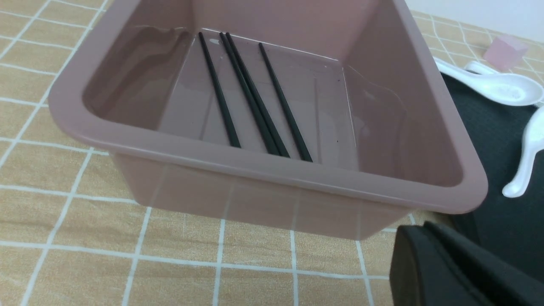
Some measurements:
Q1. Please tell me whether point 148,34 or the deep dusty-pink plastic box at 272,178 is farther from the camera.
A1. point 148,34

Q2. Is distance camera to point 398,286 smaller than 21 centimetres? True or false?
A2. true

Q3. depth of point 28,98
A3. 29.7 centimetres

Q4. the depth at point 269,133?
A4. 33.4 centimetres

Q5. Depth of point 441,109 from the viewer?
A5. 25.8 centimetres

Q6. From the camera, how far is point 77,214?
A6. 24.0 centimetres

